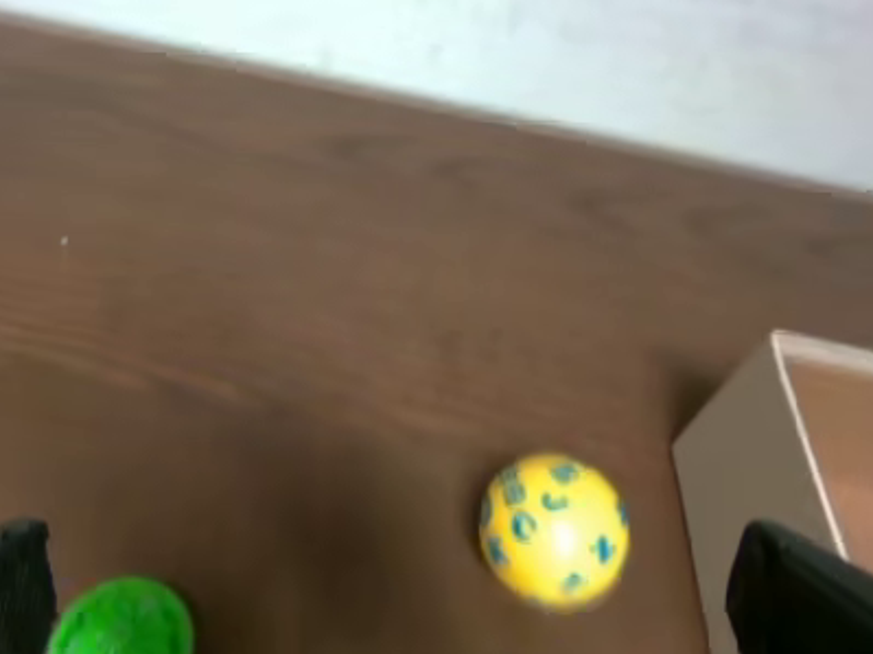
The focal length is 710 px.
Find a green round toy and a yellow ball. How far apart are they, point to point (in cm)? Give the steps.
Green round toy: pixel (121, 641), depth ≈ 26.5 cm
Yellow ball: pixel (554, 523), depth ≈ 29.4 cm
Gap across the image ≈ 17.3 cm
Depth gap = 29.4 - 26.5 = 2.9 cm
Total distance = √(gap across the image² + depth gap²) = √(17.3² + 2.9²) = 17.5 cm
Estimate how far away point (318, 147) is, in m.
0.544
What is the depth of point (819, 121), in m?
0.600
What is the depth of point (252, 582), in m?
0.315
